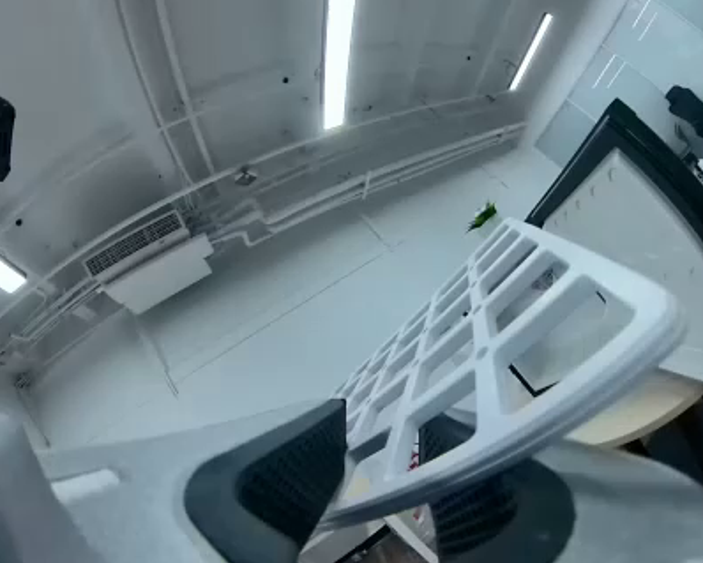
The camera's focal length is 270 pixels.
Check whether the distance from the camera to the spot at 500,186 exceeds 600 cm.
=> No.
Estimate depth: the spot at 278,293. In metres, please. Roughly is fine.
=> 2.74 m, roughly.
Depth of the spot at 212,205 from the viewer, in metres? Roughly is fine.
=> Around 2.42 m.
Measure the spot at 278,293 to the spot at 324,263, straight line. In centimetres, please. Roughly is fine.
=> Estimated: 59 cm.
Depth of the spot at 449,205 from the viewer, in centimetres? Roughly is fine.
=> That's 345 cm.
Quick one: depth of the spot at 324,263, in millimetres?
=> I'd estimate 2936 mm.
